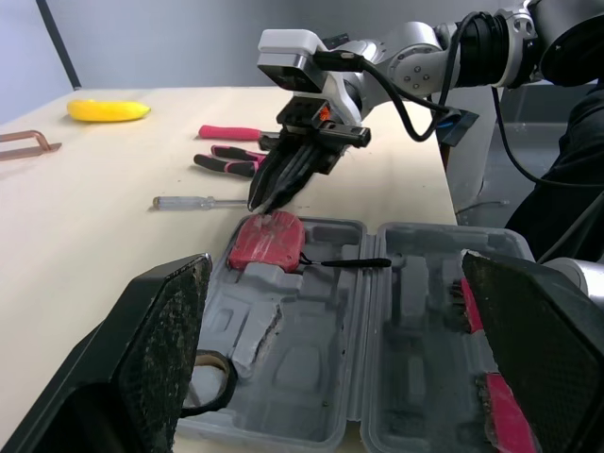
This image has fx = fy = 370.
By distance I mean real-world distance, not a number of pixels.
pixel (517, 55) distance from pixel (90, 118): 64.5 cm
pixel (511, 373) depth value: 8.1 cm
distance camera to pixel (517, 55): 29.2 cm
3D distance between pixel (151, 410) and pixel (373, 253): 25.4 cm
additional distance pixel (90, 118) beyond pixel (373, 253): 33.5 cm
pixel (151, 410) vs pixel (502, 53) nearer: Pixel (151, 410)
